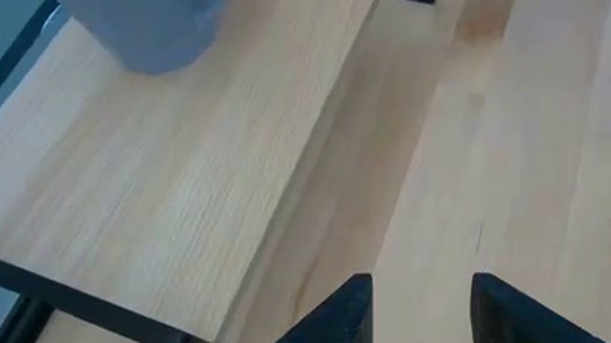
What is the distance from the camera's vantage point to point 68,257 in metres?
0.28

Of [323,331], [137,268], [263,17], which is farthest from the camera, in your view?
[263,17]

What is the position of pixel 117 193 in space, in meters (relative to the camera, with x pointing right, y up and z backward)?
(-0.104, -0.013, -0.297)

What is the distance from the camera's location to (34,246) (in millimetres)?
289

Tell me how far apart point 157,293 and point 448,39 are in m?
0.37

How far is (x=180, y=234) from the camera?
27.9cm

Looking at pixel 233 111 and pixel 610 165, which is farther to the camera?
pixel 610 165

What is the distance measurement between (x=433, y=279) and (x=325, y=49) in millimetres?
195

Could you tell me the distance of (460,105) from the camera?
1.495 ft

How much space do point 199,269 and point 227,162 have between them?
64mm

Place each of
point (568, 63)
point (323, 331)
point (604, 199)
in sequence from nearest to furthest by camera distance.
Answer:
point (323, 331) → point (604, 199) → point (568, 63)

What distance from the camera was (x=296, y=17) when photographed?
338mm

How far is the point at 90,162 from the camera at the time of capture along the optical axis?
31.1cm

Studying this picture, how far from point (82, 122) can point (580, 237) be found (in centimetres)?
37.0

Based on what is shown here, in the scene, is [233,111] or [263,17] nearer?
[233,111]

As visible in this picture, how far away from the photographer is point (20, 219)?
29.9cm

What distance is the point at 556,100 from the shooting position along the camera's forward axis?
439mm

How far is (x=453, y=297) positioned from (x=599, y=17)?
12.88 inches

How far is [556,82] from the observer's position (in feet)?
1.47

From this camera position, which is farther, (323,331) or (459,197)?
(459,197)

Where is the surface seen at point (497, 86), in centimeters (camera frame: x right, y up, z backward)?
(18.2, 8.1, -45.8)

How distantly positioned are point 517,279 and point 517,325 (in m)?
0.33

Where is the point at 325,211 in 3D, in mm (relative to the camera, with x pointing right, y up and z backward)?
(18, -35, -431)
